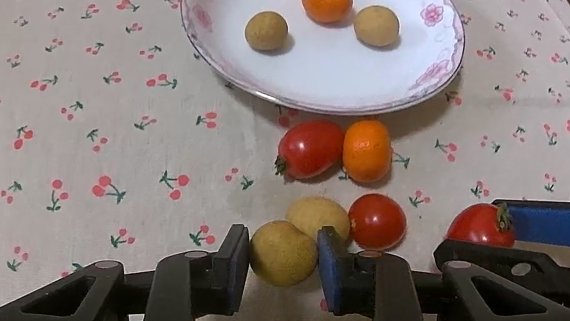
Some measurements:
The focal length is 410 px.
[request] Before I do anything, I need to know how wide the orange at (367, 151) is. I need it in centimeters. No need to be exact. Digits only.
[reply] 3
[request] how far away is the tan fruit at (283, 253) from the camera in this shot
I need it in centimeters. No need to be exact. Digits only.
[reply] 15
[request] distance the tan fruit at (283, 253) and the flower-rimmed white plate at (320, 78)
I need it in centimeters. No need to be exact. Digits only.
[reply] 13
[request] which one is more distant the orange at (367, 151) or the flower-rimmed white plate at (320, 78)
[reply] flower-rimmed white plate
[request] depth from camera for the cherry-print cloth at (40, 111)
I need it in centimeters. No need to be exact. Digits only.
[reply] 22
